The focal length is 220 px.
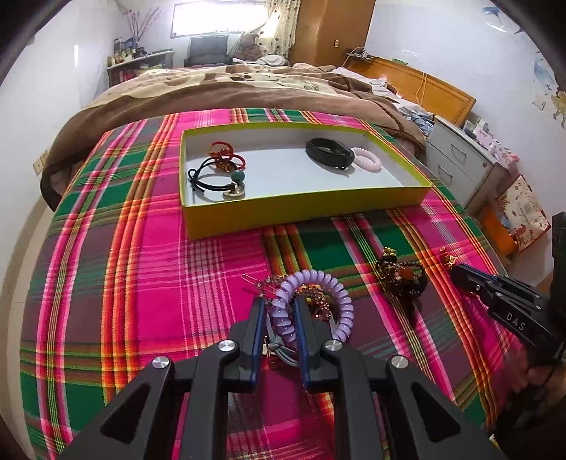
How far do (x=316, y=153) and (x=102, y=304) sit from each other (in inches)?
10.56

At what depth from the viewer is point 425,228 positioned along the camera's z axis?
216 mm

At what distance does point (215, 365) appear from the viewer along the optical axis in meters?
0.061

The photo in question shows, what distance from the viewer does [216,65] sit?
165.8 centimetres

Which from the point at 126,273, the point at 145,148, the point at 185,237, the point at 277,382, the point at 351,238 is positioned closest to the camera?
the point at 277,382

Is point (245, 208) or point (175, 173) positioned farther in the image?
point (175, 173)

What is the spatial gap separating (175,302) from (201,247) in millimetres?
47

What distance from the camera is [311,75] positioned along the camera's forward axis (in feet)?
3.459

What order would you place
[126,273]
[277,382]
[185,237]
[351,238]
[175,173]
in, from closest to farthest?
[277,382] → [126,273] → [185,237] → [351,238] → [175,173]

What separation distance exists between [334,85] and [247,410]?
1.479 meters

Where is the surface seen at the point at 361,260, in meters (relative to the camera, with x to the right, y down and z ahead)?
(0.067, 0.011, 0.172)

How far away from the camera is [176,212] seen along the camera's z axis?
0.174 metres

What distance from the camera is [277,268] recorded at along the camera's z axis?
15.5cm

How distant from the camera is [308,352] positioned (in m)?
0.070

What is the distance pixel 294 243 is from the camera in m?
0.171

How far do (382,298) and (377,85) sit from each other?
6.010 feet

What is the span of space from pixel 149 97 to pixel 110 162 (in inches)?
22.96

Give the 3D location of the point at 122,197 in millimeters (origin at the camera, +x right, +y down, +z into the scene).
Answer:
(-162, -51, 176)

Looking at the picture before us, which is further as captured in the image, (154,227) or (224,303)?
(154,227)

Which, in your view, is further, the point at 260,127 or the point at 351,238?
the point at 260,127

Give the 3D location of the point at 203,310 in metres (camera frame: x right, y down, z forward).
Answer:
(-0.048, 0.040, 0.127)

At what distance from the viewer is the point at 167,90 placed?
0.583 metres

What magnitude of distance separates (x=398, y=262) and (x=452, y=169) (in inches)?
39.85
